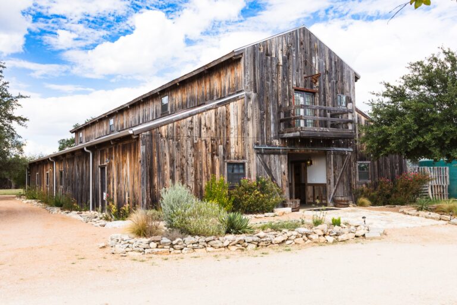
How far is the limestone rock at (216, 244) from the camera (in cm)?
978.1
